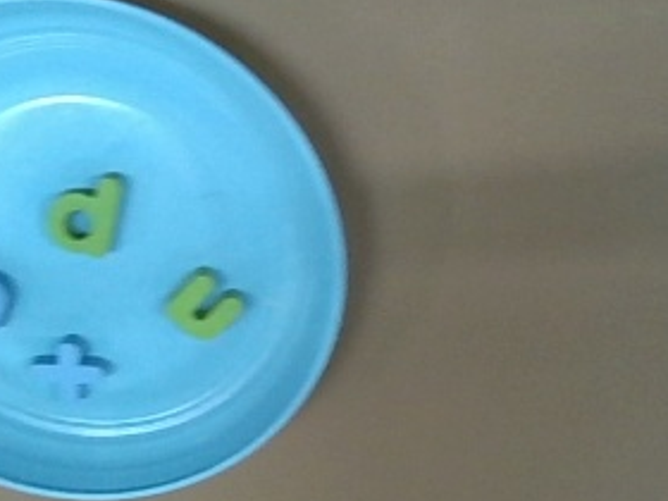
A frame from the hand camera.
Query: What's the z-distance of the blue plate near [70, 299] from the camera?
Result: about 36.6 centimeters
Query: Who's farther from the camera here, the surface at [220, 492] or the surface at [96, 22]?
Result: the surface at [220, 492]
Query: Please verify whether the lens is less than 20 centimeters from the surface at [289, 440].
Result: no
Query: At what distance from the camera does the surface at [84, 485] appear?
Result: about 37.6 centimeters
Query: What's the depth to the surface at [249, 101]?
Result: about 32.5 centimeters
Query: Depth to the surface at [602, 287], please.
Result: about 37.1 centimeters
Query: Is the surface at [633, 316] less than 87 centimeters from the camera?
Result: yes
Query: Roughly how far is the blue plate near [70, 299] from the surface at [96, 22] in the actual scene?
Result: about 11.1 centimeters
